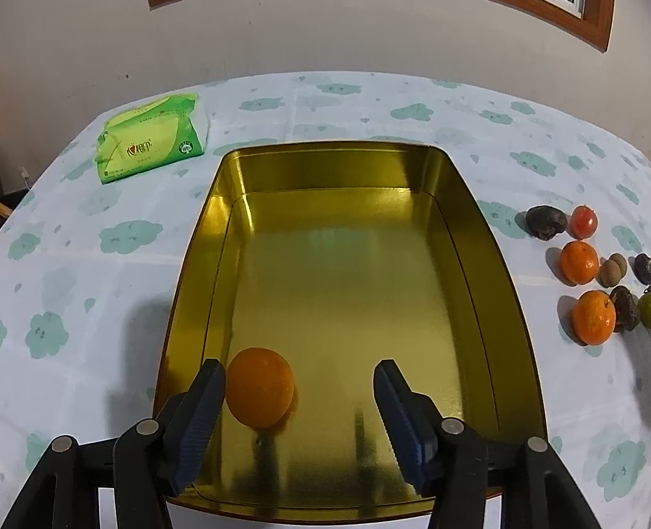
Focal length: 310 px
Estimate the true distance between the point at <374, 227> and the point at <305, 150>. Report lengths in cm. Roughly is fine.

8 cm

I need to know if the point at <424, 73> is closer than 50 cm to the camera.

no

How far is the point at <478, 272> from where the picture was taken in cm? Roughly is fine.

19 cm

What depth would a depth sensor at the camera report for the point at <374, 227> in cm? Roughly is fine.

24 cm

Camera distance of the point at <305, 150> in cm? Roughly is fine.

23 cm

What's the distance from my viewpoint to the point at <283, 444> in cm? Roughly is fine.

14 cm

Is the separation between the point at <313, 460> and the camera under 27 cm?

yes

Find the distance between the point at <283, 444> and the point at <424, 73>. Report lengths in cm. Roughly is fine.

104 cm

